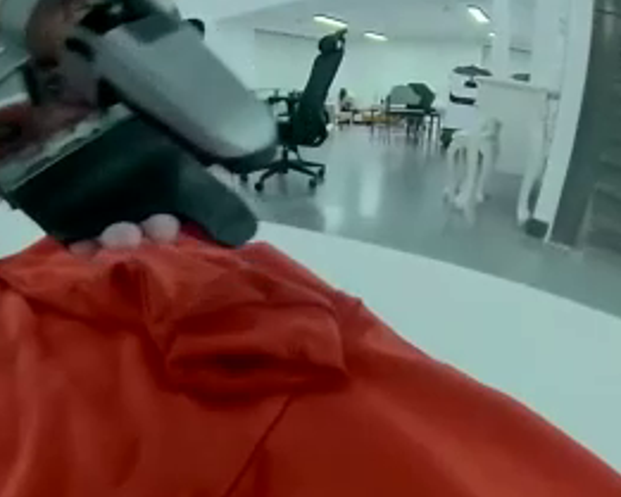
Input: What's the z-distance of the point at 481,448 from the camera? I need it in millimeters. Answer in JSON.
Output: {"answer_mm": 144}
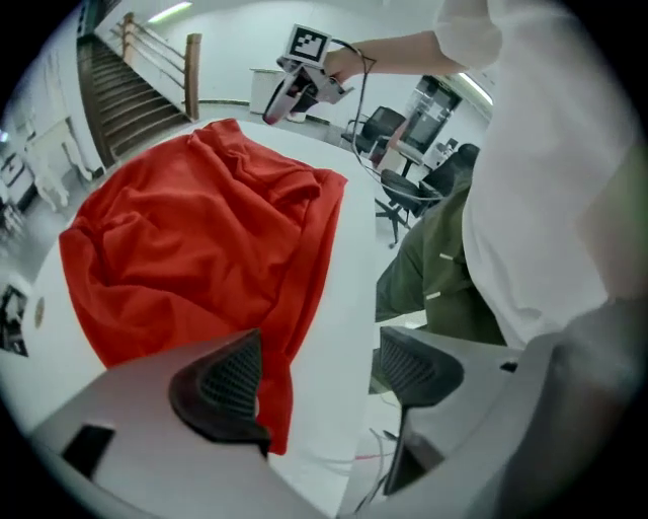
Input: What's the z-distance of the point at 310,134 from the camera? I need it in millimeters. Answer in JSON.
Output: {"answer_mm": 1862}
